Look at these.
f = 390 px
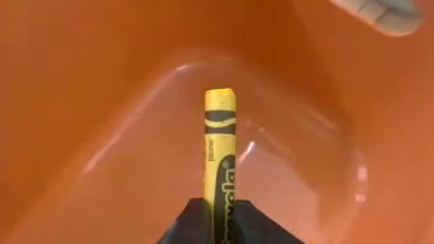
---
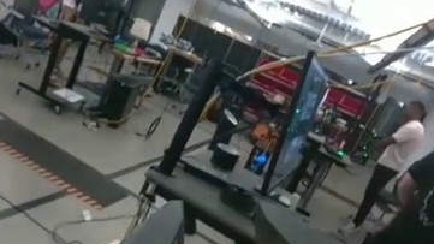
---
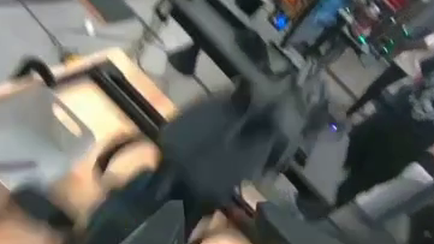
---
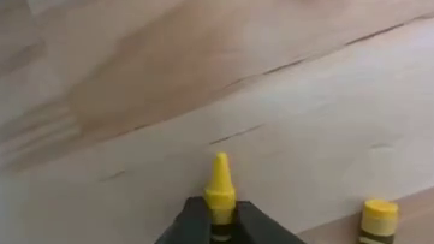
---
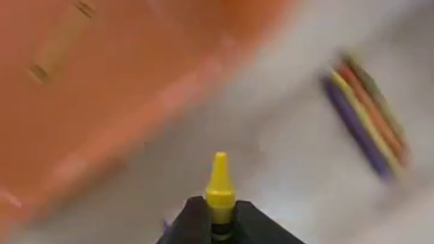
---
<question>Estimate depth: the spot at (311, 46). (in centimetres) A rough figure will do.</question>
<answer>Around 32 cm.</answer>
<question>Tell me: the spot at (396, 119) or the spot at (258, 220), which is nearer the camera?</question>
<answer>The spot at (258, 220) is closest.</answer>
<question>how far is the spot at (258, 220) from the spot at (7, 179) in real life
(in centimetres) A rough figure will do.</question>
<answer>Looks like 26 cm.</answer>
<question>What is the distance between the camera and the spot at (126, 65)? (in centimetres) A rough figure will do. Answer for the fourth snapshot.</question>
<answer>The depth is 10 cm.</answer>
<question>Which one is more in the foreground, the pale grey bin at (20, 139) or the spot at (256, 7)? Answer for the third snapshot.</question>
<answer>Looks like the pale grey bin at (20, 139).</answer>
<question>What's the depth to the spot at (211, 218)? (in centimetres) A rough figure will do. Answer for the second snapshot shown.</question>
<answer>Depth: 115 cm.</answer>
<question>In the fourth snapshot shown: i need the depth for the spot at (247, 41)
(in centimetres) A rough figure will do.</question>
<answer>10 cm from the camera.</answer>
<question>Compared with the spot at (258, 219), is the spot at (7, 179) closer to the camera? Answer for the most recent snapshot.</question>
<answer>No.</answer>
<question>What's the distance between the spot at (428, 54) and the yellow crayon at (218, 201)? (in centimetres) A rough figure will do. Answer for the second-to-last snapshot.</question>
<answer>About 7 cm apart.</answer>
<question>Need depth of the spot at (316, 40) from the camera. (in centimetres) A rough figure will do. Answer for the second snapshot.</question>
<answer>I'd say 513 cm.</answer>
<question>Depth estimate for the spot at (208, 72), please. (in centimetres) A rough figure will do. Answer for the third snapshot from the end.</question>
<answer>About 337 cm.</answer>
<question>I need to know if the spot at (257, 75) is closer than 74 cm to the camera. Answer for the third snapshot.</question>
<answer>No.</answer>
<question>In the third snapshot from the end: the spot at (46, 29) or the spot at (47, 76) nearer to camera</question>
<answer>The spot at (47, 76) is closer.</answer>
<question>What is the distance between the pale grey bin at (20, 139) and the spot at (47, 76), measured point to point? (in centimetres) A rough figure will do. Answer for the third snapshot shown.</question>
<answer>Close to 16 cm.</answer>
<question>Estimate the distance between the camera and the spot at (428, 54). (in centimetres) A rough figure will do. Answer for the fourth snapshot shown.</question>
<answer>I'd estimate 10 cm.</answer>
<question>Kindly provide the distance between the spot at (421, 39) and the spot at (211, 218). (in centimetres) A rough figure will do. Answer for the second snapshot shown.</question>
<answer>Close to 403 cm.</answer>
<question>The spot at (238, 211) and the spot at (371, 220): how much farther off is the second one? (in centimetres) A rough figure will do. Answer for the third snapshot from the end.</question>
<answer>Close to 274 cm.</answer>
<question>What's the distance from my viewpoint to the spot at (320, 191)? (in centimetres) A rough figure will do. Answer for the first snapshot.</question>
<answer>Somewhere near 23 cm.</answer>
